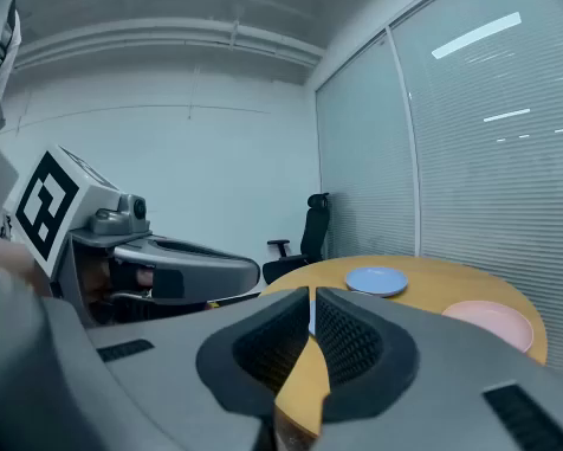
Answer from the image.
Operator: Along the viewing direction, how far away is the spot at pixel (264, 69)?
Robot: 1773 mm.
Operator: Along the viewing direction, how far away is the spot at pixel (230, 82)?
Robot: 1690 mm.
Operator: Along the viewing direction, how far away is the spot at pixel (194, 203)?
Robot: 1787 mm.
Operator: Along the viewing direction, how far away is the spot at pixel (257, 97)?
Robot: 1807 mm.
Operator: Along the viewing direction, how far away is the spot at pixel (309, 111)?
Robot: 1946 mm.
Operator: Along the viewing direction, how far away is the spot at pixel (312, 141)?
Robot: 1947 mm.
